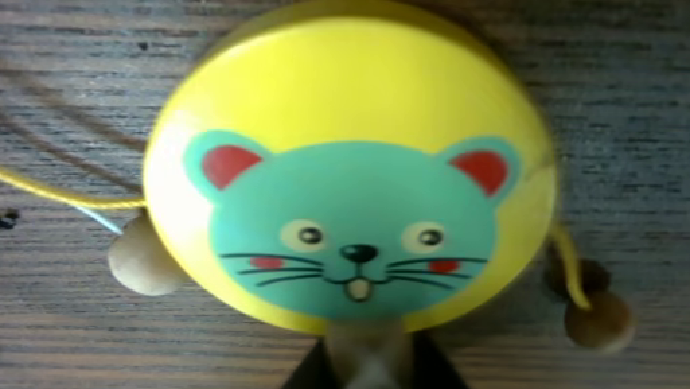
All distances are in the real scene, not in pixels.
The vector from the point at (634, 281) to the point at (545, 374) has a length of 0.04 m.
The vector from the point at (611, 316) to the point at (683, 373) has a length of 0.05 m.
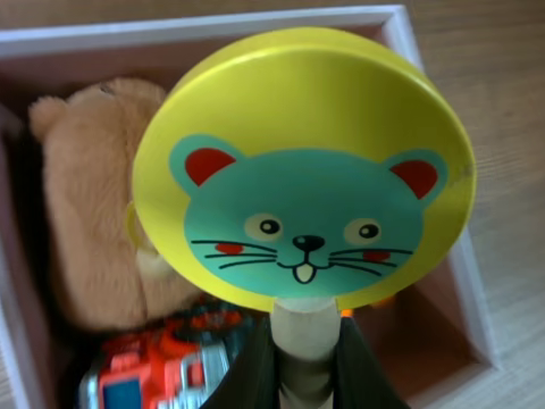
The vector from the point at (103, 42) to the point at (265, 305) has a length of 0.13 m.
The vector from the point at (521, 193) to the point at (75, 273) has a length of 0.34 m.
